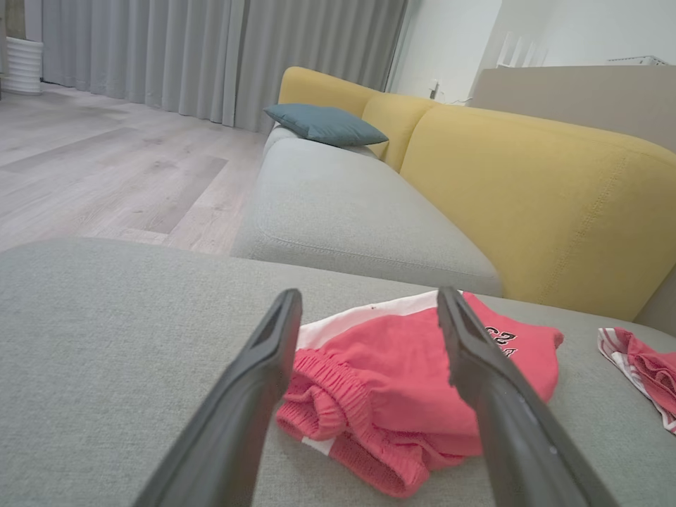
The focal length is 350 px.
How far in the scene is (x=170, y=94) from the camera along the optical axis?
3379 millimetres

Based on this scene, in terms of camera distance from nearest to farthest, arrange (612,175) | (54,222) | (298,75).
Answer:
(612,175)
(54,222)
(298,75)

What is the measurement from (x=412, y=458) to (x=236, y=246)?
542 mm

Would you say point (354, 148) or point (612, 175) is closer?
point (612, 175)

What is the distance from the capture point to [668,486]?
239 millimetres

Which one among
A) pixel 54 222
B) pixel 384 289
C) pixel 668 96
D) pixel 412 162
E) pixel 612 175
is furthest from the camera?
pixel 412 162

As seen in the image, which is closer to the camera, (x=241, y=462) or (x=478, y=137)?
(x=241, y=462)

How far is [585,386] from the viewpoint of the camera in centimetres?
33.1

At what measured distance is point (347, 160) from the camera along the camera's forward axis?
4.304ft

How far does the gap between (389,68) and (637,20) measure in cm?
260.7

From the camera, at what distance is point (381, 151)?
6.309 ft

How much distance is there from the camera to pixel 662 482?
0.790ft

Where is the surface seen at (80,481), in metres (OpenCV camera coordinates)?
(-0.135, 0.119, 0.178)

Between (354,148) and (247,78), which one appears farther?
(247,78)

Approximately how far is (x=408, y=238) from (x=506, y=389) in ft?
2.14

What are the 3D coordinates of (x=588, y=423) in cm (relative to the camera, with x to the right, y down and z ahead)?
(22.7, 15.5, 28.2)

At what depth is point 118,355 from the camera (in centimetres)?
25.7

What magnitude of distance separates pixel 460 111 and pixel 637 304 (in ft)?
2.95

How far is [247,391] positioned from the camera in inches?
2.76

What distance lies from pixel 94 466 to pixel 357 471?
5.75 inches

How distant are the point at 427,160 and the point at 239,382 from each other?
140.5 cm

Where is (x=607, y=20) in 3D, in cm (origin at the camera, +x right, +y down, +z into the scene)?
(106.7, -93.4, 126.7)

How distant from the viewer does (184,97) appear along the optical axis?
11.139 ft
